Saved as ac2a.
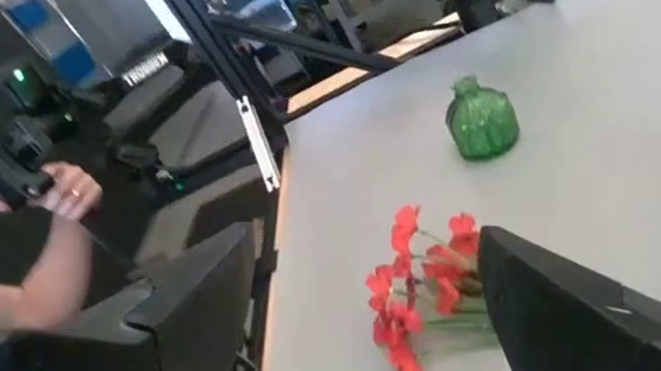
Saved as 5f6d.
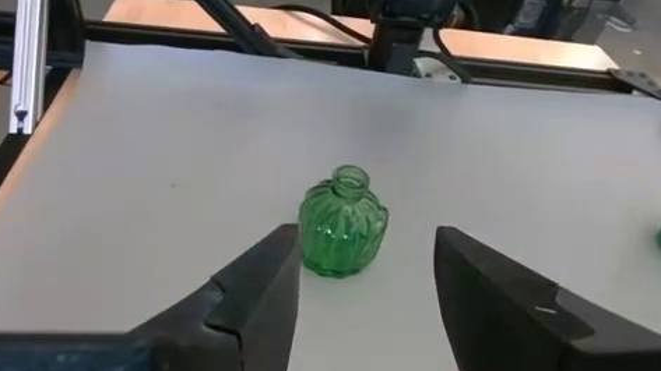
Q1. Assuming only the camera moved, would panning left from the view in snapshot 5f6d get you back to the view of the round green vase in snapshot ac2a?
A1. yes

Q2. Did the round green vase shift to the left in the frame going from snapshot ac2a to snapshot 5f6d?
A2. yes

